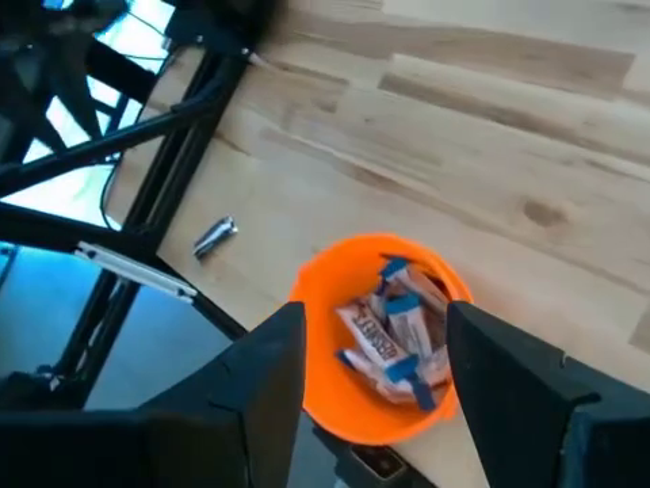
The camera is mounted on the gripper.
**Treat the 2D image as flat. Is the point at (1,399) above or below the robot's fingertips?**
below

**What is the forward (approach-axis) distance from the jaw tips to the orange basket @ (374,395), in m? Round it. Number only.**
0.21

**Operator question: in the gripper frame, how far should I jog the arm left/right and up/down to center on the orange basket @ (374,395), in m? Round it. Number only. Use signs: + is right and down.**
[0.02, 0.20]

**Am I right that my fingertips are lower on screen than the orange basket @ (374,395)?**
no

